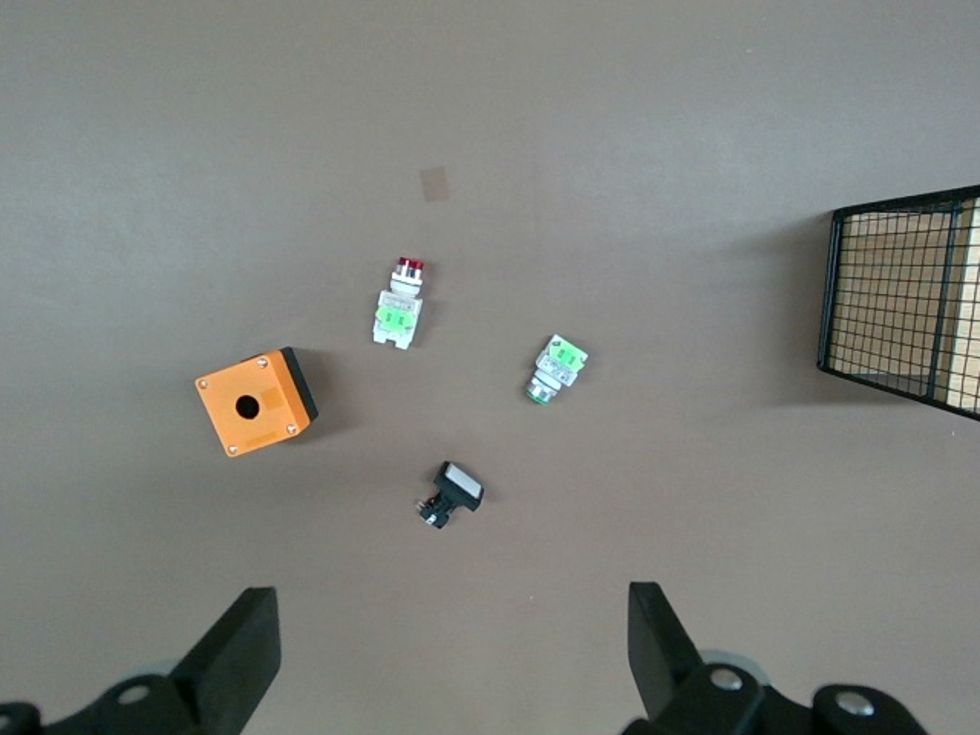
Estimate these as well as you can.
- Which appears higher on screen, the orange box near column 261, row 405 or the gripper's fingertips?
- the orange box near column 261, row 405
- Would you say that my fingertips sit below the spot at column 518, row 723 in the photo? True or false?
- false
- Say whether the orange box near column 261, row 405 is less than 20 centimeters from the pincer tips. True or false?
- false
